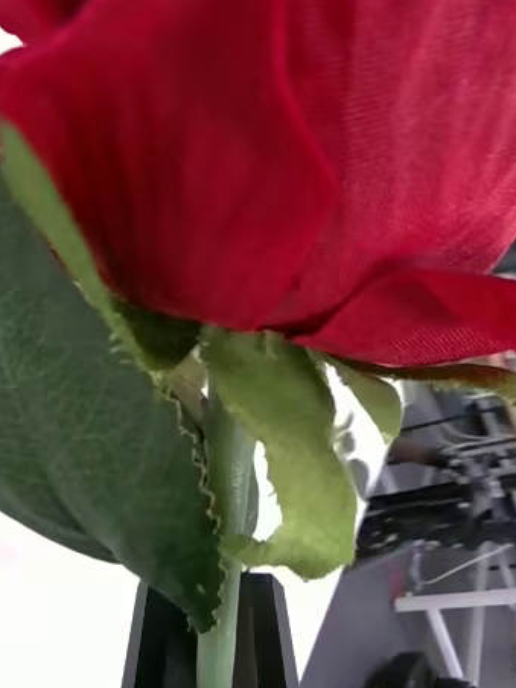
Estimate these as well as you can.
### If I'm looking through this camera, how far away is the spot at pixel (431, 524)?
115.3 cm

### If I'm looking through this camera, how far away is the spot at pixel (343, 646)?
240.3 cm

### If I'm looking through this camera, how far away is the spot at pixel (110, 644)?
39.7 cm

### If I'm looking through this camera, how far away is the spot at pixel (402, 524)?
119.4 cm

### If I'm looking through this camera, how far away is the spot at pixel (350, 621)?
252.2 cm

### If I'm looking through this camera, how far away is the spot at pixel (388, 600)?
293.6 cm

